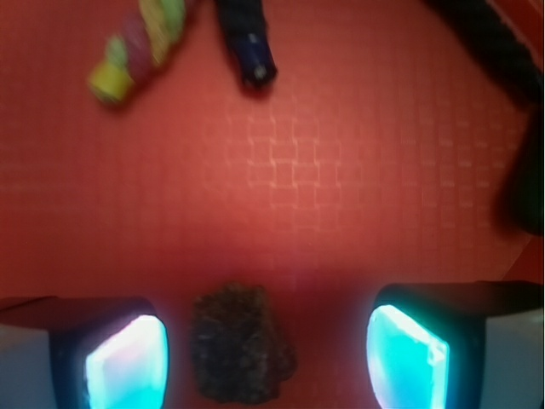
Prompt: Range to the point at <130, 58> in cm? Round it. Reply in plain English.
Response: The camera is 9 cm from the point at <130, 58>.

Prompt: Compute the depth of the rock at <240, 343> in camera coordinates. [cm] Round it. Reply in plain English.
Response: It's about 8 cm away.

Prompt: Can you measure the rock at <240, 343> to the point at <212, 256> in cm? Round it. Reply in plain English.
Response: Best guess: 3 cm.

